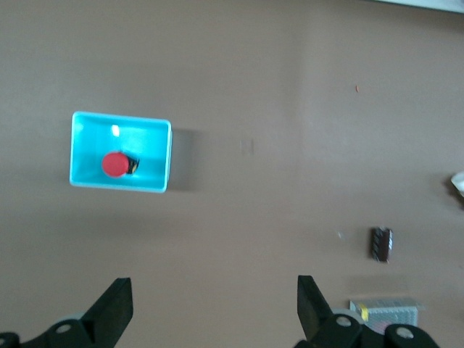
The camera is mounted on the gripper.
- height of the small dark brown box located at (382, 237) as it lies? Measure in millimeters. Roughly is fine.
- I'd say 25 mm.
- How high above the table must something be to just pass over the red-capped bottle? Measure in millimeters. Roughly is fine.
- Its top is 78 mm up.
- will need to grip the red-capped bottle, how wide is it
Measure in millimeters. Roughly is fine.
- Approximately 51 mm.
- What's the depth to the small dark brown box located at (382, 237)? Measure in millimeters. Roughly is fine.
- 528 mm from the camera.
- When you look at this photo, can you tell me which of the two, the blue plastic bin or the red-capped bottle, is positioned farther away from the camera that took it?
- I'd go with the blue plastic bin.
